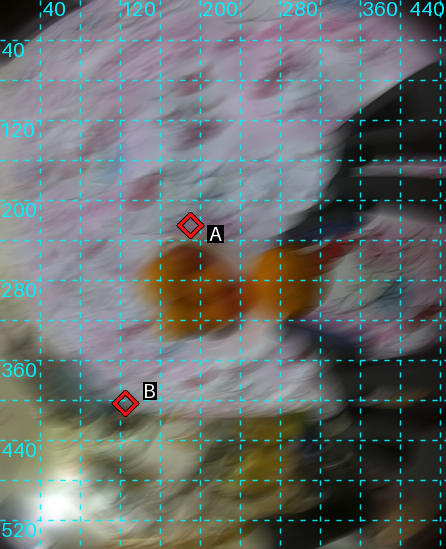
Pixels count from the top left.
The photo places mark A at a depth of 232 millimeters.
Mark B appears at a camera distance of 490 millimeters.
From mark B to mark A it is 552 millimeters.
